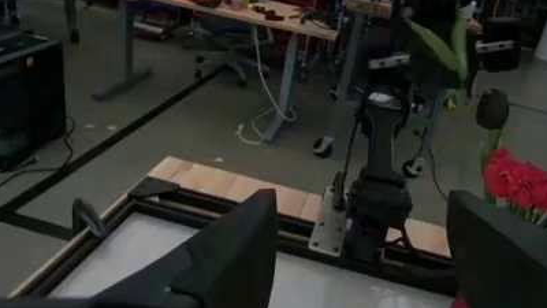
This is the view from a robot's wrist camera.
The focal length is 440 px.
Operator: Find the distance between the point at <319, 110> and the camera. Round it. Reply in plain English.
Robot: Somewhere near 3.6 m.
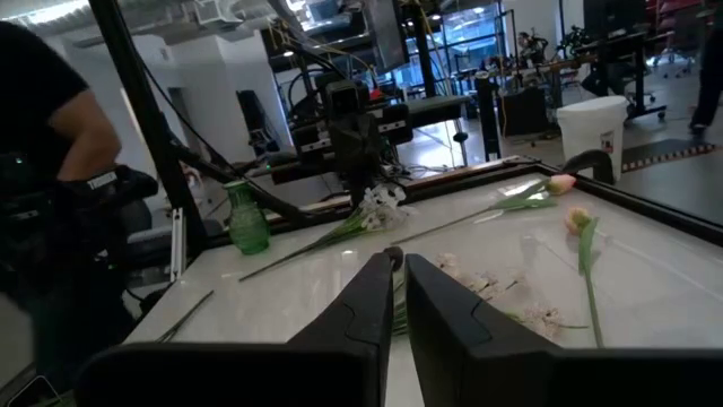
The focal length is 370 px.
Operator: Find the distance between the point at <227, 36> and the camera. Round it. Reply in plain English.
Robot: Somewhere near 5.4 m.
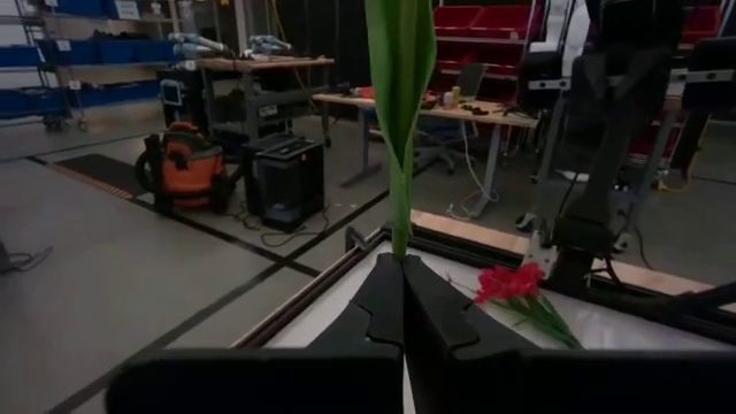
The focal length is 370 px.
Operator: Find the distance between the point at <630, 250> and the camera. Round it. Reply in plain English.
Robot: Somewhere near 2.6 m.
